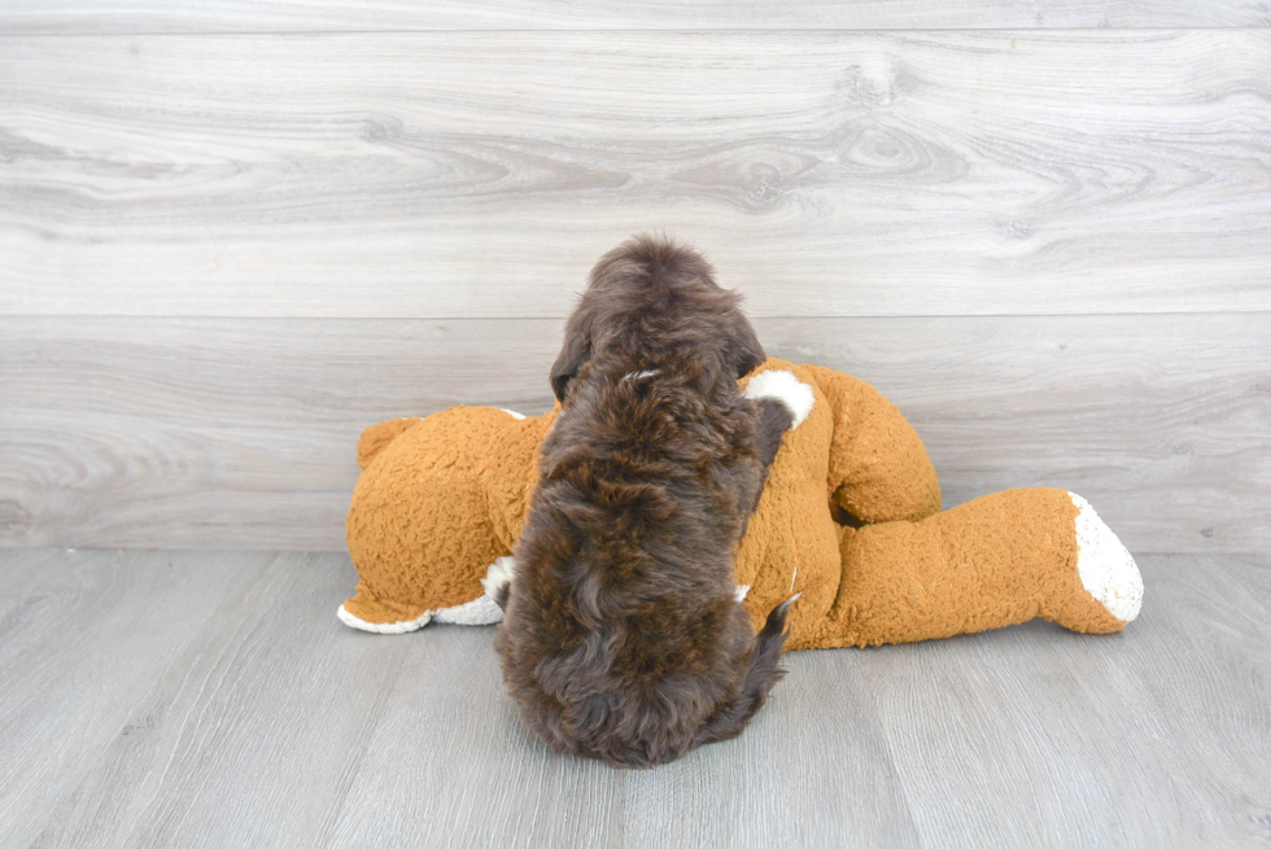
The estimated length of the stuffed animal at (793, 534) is 56.0 centimetres.
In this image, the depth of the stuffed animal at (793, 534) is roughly 79.4 centimetres.
